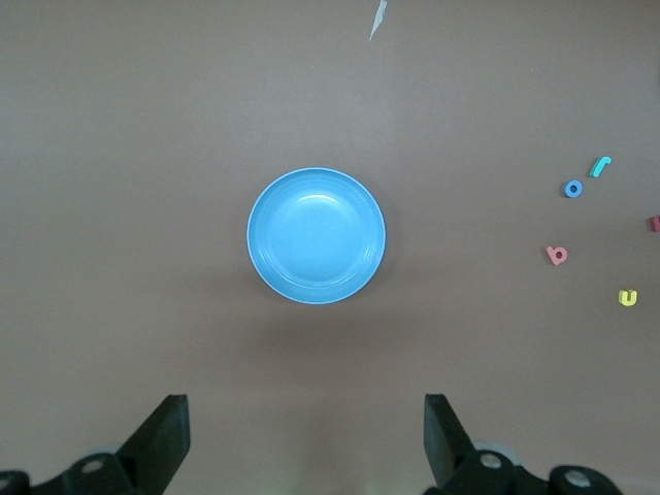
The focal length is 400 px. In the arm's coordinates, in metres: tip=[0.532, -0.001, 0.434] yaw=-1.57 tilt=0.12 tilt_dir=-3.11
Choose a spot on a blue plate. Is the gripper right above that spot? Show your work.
Blue plate: pixel (315, 224)
Spot straight below the gripper: (325, 234)
Gap right in the image ≈ -0.014 m
Gap up in the image ≈ 0.014 m
Image right, in the arm's axes = (cos(yaw), sin(yaw)) = (cos(-1.57), sin(-1.57)) = (0.001, -1.000)
Image up, in the arm's axes = (-sin(yaw), cos(yaw)) = (1.000, 0.001)
Move = gap right * image right + gap up * image up = -0.014 * (0.001, -1.000) + 0.014 * (1.000, 0.001) = (0.014, 0.014) m
Goal = tip + move = (0.532, -0.001) + (0.014, 0.014) = (0.546, 0.013) m
Distance to move = sqrt(0.014^2 + 0.014^2) = 0.01980 m
Lined up (within 0.02 m)? 0.01980 < 0.02, so yes
